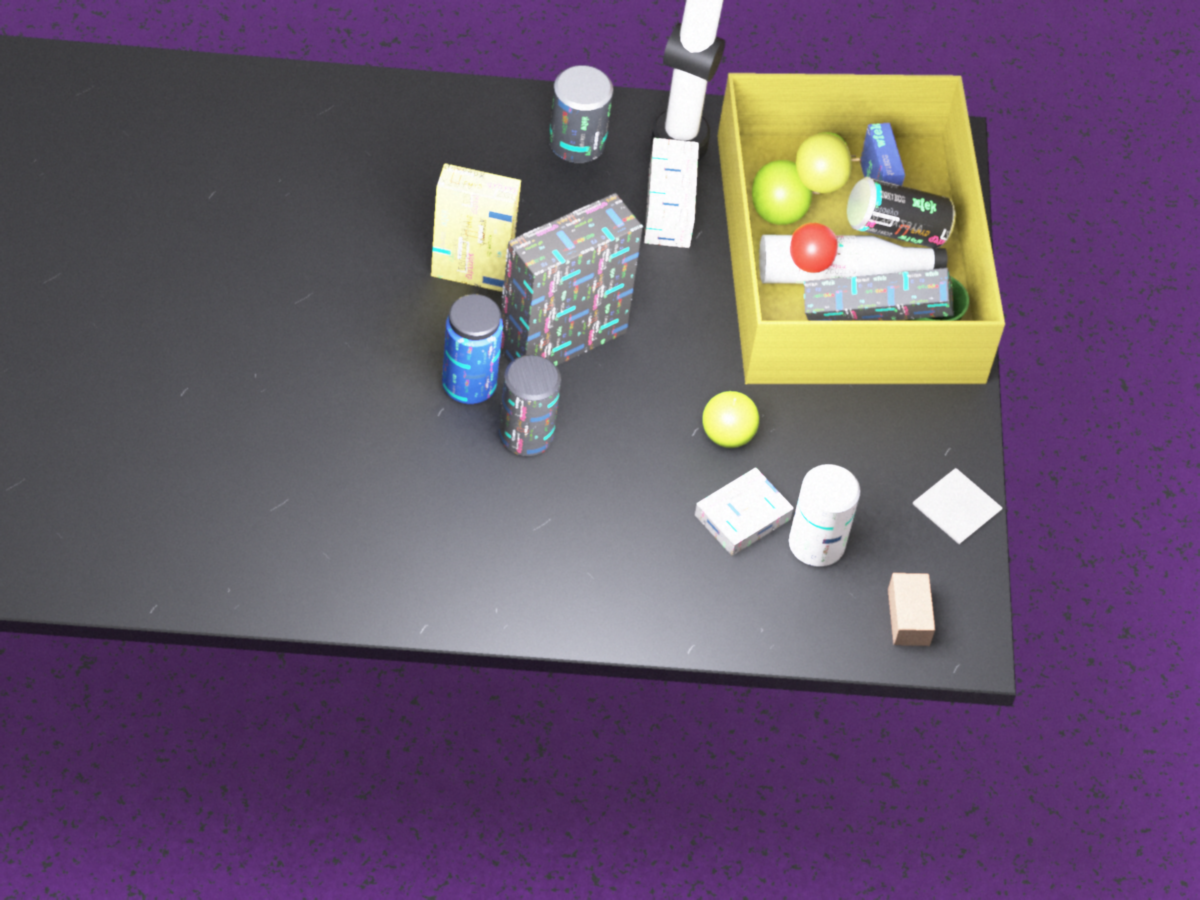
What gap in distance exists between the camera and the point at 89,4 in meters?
4.900

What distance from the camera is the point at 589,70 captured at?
12.700 ft

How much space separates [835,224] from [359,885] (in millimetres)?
1071

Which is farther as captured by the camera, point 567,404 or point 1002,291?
point 1002,291

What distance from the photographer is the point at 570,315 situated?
3.663 metres

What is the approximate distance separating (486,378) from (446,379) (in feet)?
0.172

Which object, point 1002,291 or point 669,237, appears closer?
point 669,237

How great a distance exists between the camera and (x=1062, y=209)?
15.833ft

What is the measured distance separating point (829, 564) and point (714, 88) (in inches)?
59.09

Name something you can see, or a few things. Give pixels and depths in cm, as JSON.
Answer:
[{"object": "box", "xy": [881, 155], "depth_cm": 387.6}]

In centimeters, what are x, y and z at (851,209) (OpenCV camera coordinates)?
(31.3, -29.9, 380.2)

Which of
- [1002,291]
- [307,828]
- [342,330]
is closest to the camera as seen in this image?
[342,330]

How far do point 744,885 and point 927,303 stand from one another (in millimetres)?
884

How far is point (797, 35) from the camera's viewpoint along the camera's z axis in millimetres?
4994

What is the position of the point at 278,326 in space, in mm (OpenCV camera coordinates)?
(-393, -151, 3733)

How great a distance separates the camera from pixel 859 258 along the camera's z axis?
12.466 feet

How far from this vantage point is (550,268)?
355.6cm

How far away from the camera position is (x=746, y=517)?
3598 mm
